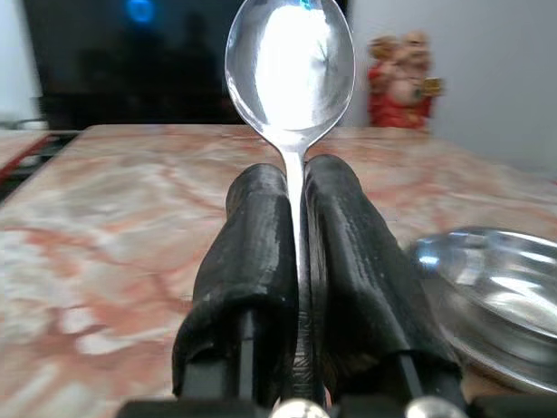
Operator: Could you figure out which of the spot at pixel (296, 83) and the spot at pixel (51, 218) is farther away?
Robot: spot at pixel (51, 218)
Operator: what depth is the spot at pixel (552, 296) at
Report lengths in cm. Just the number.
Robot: 28.5
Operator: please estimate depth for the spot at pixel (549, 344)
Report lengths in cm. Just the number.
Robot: 21.2
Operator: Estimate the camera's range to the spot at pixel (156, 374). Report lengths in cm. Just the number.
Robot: 23.0
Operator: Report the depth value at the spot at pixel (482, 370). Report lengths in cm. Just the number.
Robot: 22.3
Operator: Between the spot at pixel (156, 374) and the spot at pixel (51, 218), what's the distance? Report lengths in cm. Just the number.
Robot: 27.6
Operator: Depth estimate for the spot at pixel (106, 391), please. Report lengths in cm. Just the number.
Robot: 21.7
